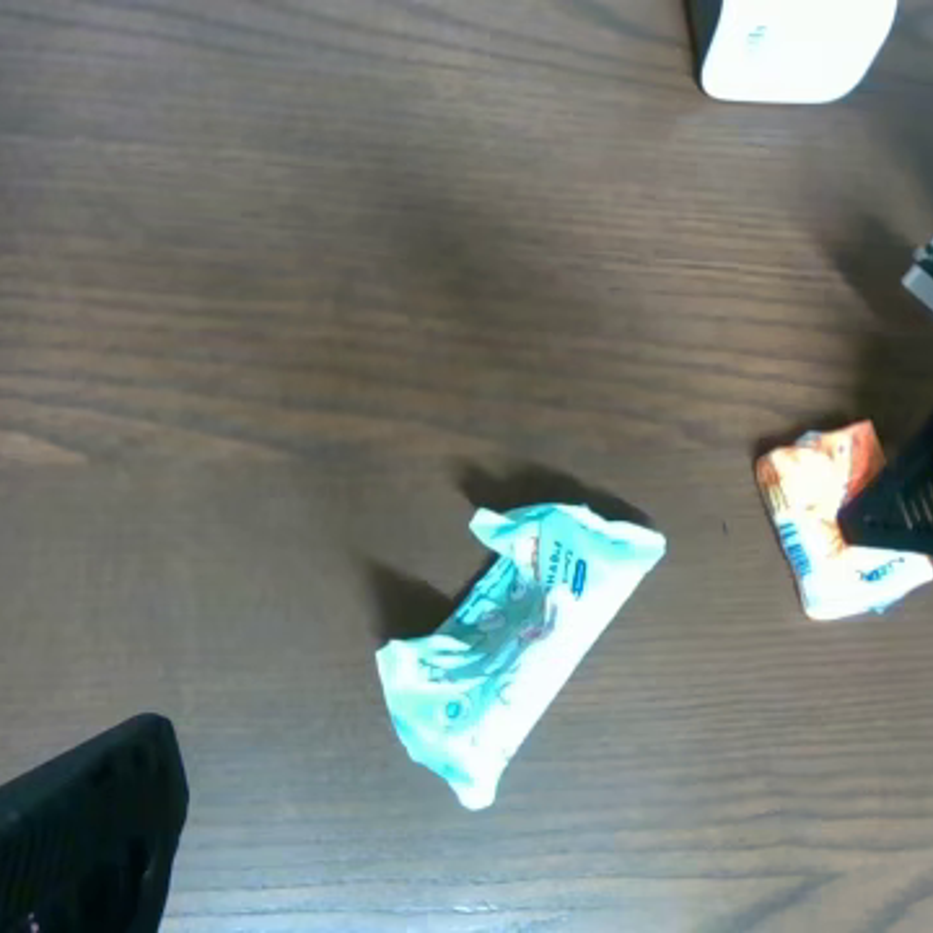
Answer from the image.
the white barcode scanner near (789, 50) lateral displacement: Right 3.9 inches.
the white barcode scanner near (789, 50) depth (from camera): 15.9 inches.
Fingers up or down in cam image for the white barcode scanner near (789, 50): Up.
